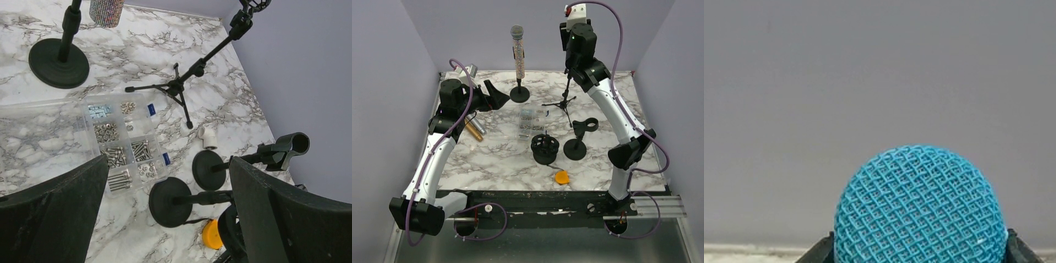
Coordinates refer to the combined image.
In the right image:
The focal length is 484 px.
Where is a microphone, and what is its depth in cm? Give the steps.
Pixel: (919, 224)
Opposite edges: (834, 242), (1006, 242)
Apparent size = 1006 − 834 = 172 px
Actual size ≈ 4.6 cm
Depth = focal length × actual size / apparent size = 484 × 4.6 / 172 = 12.9 cm
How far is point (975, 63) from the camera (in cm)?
44.1
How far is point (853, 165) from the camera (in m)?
0.533
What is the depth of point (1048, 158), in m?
0.570
